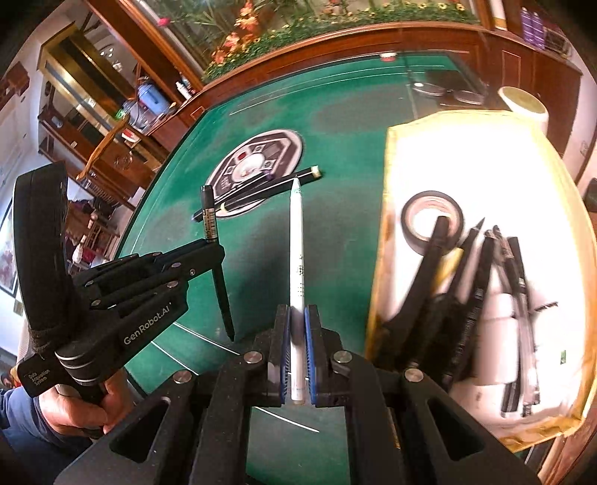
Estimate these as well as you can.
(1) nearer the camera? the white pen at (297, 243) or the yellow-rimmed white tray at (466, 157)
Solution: the white pen
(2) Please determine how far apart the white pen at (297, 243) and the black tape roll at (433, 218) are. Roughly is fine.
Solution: 13 centimeters
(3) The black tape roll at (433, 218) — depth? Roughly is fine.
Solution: 17 centimeters
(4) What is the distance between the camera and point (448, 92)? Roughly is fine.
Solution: 24 centimeters
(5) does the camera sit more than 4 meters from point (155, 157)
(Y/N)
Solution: N
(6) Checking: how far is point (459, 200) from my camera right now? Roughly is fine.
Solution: 17 centimeters
